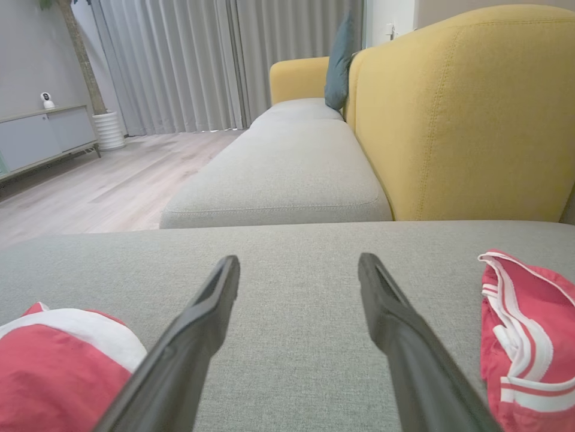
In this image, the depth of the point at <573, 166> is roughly 1.7 ft.
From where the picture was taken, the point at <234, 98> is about 12.1 ft away.
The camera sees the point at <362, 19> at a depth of 10.7 ft.
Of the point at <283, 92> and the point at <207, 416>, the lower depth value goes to the point at <207, 416>.
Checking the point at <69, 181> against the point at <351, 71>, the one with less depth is the point at <351, 71>.
